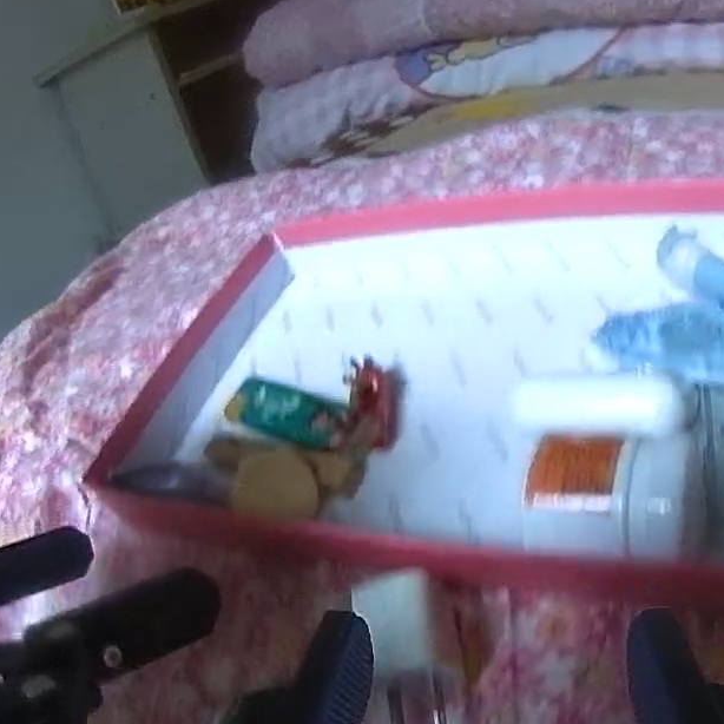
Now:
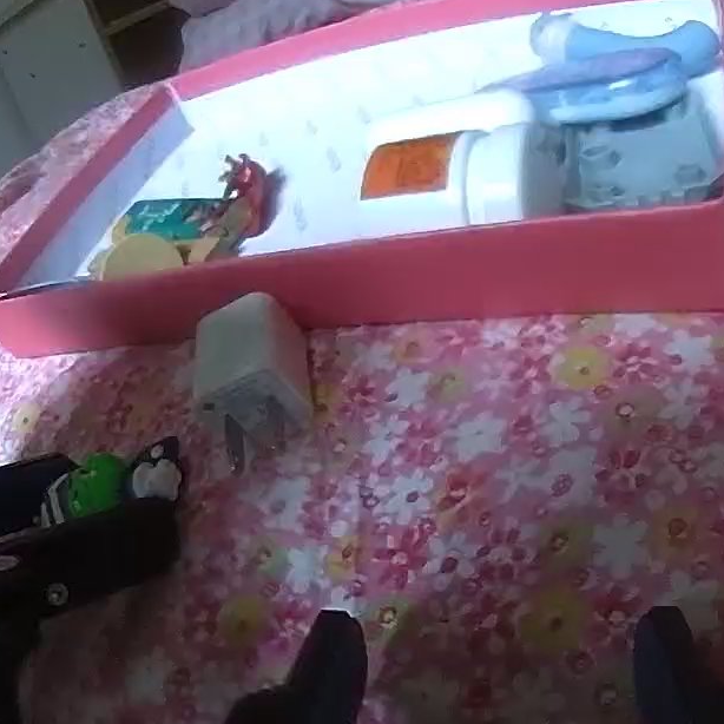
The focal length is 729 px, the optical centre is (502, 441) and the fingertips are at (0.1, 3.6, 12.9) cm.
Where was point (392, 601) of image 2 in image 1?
out of view
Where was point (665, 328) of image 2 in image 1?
out of view
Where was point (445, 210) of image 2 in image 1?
[607, 525]
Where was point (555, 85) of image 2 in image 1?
[691, 338]
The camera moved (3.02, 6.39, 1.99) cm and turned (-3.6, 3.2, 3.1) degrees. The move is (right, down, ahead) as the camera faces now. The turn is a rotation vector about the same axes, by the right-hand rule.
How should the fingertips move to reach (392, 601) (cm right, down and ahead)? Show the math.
Same point in image 1: out of view, so can't triangulate
Depth by eye: about 14.3 cm
Right of the camera = (x - centre x) * depth / focal length = (392 - 502) * 14.3 / 729 = -2.2 cm
Down from the camera = (y - centre y) * depth / focal length = (601 - 441) * 14.3 / 729 = 3.1 cm
From the fingertips = (right, down, depth) - fingertips = (-2.2, 3.1, 14.3) - (0.1, 3.6, 12.9) = (-2.3, -0.5, 1.4) cm
Would the fingertips close on that exact spot? maybe
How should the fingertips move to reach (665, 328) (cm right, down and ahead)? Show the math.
Same point in image 1: out of view, so can't triangulate
Depth by eye: about 16.9 cm
Right of the camera = (x - centre x) * depth / focal length = (665 - 502) * 16.9 / 729 = 3.8 cm
Down from the camera = (y - centre y) * depth / focal length = (328 - 441) * 16.9 / 729 = -2.6 cm
From the fingertips = (right, down, depth) - fingertips = (3.8, -2.6, 16.9) - (0.1, 3.6, 12.9) = (3.7, -6.2, 4.0) cm
Would the fingertips close on that exact spot? no
